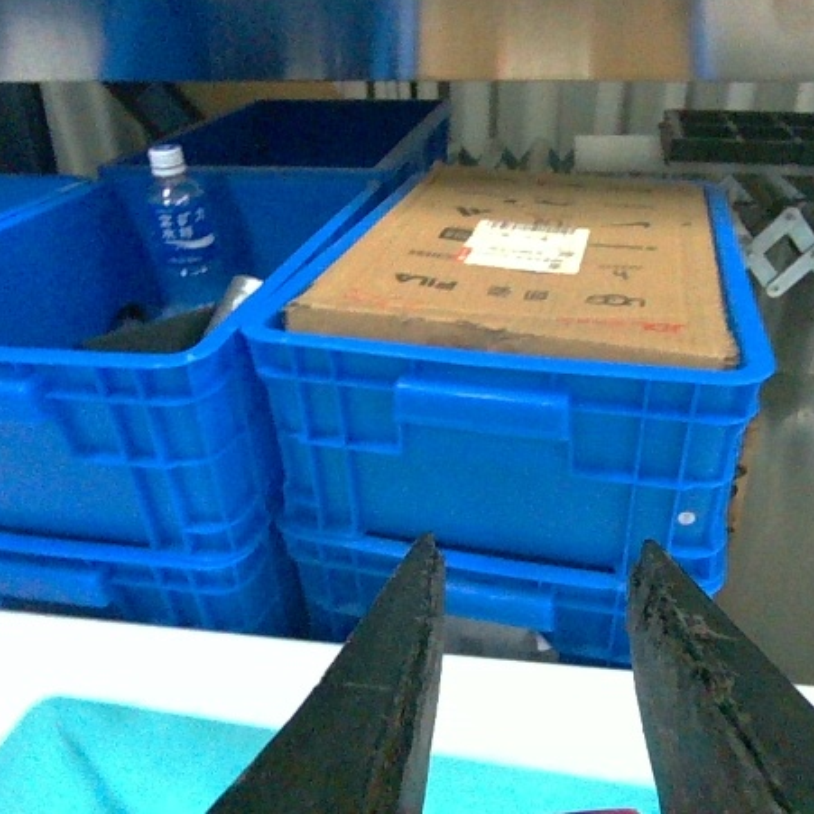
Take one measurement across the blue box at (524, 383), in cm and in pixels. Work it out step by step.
True size ~ 29.3 cm
Endpoints: (263, 380), (758, 386)
Size in the image = sqrt((758 - 263)**2 + (386 - 380)**2) = 495 px
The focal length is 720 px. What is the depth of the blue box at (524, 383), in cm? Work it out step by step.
Depth = focal length * true size / size in the image = 720 * 29.3 / 495 = 42.6 cm
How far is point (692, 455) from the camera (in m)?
0.417
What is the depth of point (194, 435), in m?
0.442
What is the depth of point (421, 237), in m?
0.607
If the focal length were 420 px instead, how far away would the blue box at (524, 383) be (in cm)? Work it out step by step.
Depth = focal length * true size / size in the image = 420 * 29.3 / 495 = 24.9 cm
